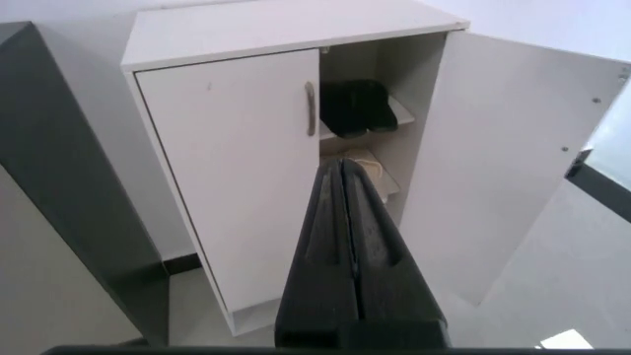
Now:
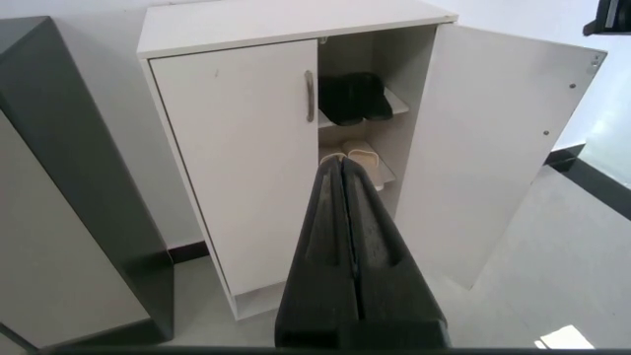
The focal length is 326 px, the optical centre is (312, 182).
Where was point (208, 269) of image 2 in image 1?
[202, 282]
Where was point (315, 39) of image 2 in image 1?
[317, 49]
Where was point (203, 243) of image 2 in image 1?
[196, 254]
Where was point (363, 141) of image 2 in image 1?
[366, 150]
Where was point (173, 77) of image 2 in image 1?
[162, 90]
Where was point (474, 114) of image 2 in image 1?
[486, 127]
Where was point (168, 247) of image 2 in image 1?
[162, 258]
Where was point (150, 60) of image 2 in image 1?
[136, 73]
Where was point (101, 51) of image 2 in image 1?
[88, 58]
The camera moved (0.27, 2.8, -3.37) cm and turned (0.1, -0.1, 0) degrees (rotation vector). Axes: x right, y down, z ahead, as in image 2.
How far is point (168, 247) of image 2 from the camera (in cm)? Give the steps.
In image 1: (162, 258)
Lens distortion: small
Corrected for the turn = (162, 258) rotated by (-0.1, 0.1, 0) degrees = (163, 259)
Shift in y = 259 - 247 = 12 px
Pixels from centre = 259 - 182 = 77 px
Depth = (focal length · move down - pixels from centre · move ahead) / shift = (326 · 2.8 - 77 · (-3.37)) / 12 = (912.8 - (-259.49)) / 12 = 1172.29 / 12 = 97.7 cm
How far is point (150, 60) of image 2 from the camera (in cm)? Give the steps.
In image 1: (136, 73)
Lens distortion: small
Corrected for the turn = (136, 73) rotated by (-0.1, 0.1, 0) degrees = (137, 74)
Shift in y = 74 - 60 = 14 px
Pixels from centre = 74 - 182 = -108 px
Depth = (focal length · move down - pixels from centre · move ahead) / shift = (326 · 2.8 - (-108) · (-3.37)) / 14 = (912.8 - 363.96) / 14 = 548.84 / 14 = 39.2 cm
